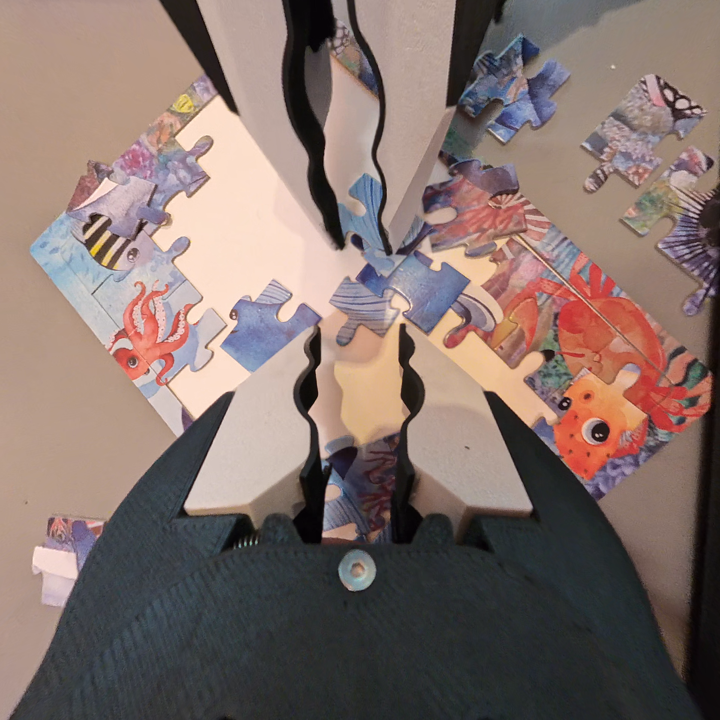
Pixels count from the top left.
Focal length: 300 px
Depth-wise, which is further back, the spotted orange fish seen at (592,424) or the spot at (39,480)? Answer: the spot at (39,480)
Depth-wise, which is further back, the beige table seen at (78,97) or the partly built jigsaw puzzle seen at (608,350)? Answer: the beige table
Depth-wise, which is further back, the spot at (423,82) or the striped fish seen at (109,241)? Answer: the striped fish seen at (109,241)
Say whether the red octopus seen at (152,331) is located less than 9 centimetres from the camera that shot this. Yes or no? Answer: no
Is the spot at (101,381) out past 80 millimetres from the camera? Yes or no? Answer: yes
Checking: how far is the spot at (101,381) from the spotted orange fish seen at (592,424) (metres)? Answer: 0.256 metres
